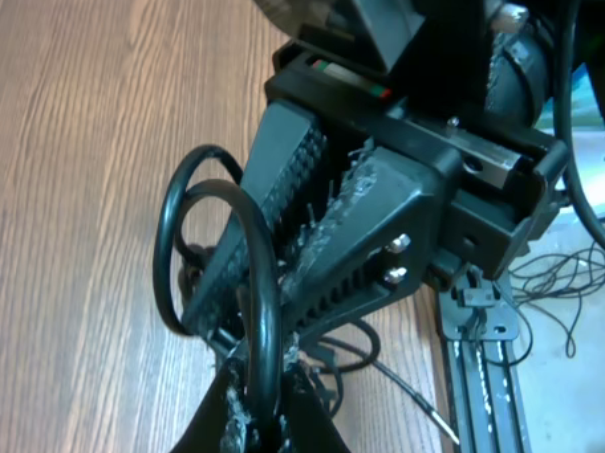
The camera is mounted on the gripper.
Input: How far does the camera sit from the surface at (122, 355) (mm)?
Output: In camera coordinates, the surface at (122, 355) has a depth of 426 mm.
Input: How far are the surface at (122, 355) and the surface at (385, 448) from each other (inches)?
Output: The 3D distance between the surface at (122, 355) and the surface at (385, 448) comes to 10.7 in.
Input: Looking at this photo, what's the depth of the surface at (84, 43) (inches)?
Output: The surface at (84, 43) lies at roughly 22.7 in from the camera.
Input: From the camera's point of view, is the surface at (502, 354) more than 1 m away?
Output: No
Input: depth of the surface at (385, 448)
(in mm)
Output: The range from the camera to the surface at (385, 448) is 401 mm.
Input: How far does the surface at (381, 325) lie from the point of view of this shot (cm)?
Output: Relative to the camera, the surface at (381, 325) sits at a depth of 44.2 cm.
